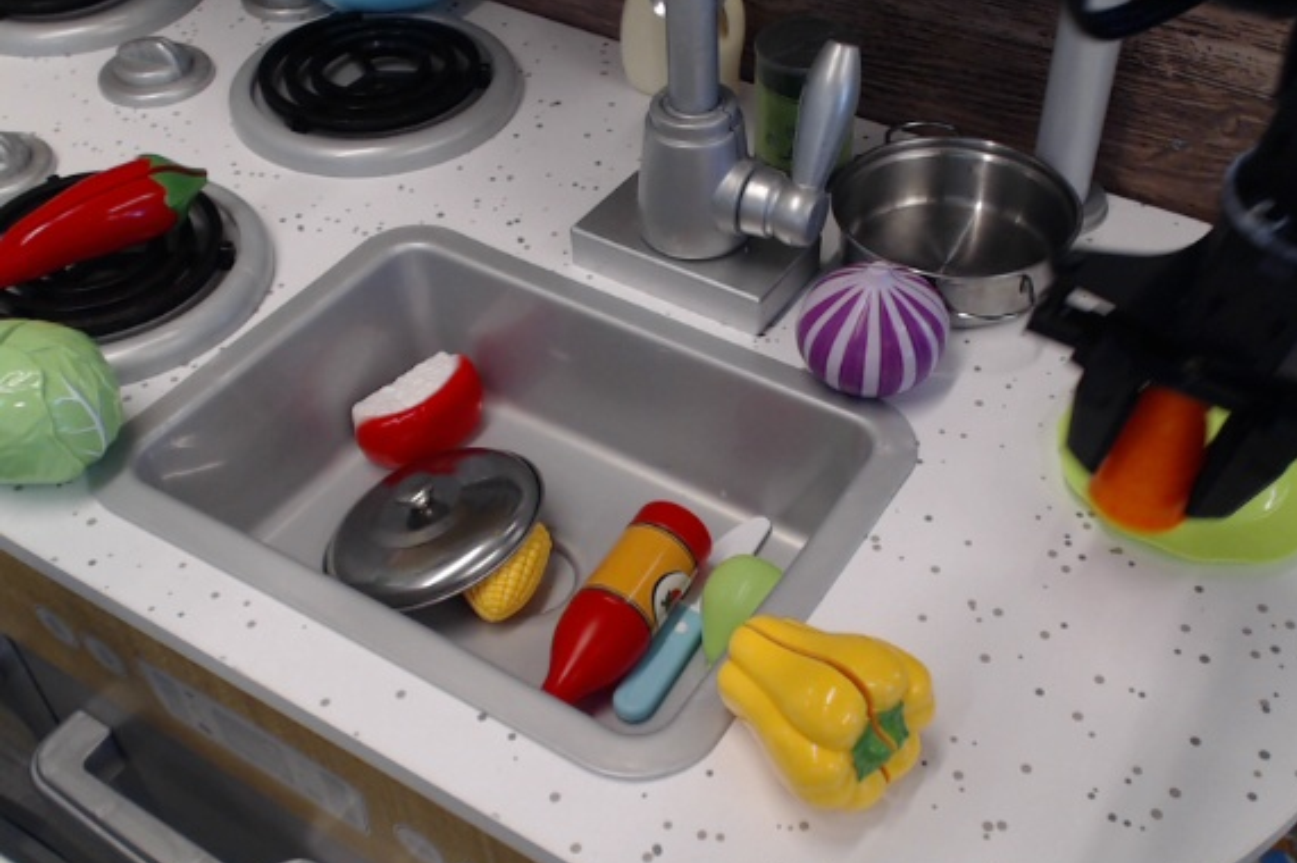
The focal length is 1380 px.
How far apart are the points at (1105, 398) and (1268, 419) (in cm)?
4.4
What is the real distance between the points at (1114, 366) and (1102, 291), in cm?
2.2
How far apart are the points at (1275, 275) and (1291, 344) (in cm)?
2.4
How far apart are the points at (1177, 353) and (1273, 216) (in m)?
0.064
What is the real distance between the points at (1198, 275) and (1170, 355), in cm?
2.7
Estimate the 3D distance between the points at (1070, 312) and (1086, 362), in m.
0.016
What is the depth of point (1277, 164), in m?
0.331
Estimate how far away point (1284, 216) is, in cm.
33.4
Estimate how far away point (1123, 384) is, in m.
0.389
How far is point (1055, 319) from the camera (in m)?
0.395
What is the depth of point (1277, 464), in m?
0.387
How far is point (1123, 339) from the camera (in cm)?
38.7
